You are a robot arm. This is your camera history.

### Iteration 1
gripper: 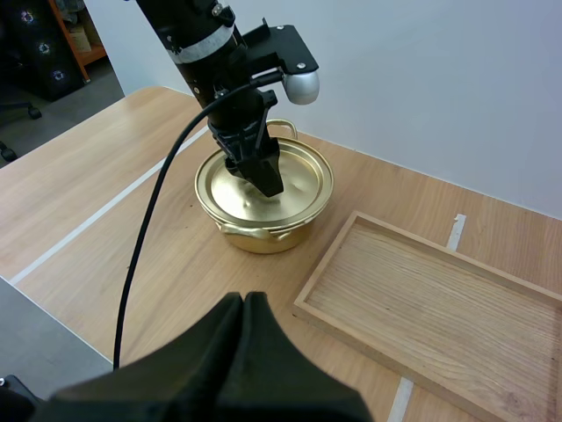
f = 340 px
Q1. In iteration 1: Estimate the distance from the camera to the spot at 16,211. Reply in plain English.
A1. It's roughly 493 mm from the lens.

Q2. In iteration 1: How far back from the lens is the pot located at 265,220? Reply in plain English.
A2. 377 mm, roughly.


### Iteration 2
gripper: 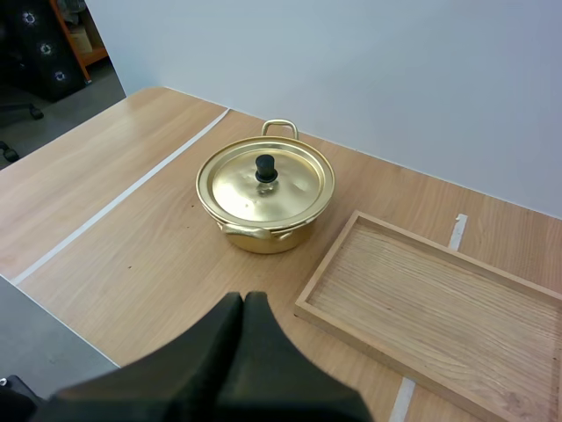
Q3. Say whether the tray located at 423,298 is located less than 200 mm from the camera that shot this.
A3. No

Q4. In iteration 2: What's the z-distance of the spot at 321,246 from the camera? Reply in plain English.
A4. About 443 mm from the camera.


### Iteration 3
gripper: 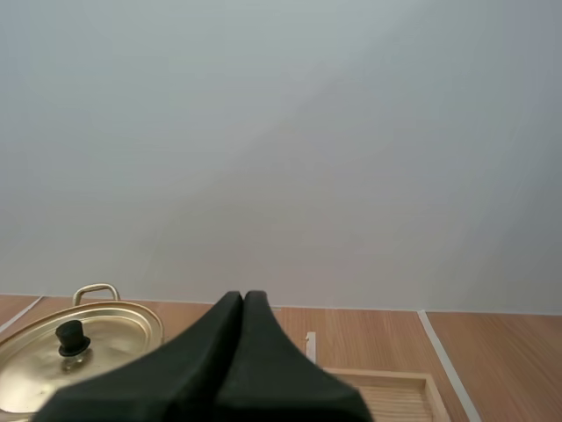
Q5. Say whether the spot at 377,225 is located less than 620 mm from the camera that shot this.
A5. Yes

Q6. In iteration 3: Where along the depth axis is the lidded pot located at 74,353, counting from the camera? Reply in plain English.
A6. 327 mm from the camera.

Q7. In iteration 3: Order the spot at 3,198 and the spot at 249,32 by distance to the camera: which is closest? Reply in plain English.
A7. Looks like the spot at 249,32.

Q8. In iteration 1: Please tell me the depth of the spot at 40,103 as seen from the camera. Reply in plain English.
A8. Close to 2110 mm.

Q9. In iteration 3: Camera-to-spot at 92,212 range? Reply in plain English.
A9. That's 508 mm.

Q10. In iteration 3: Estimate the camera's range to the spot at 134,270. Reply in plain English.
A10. I'd estimate 537 mm.

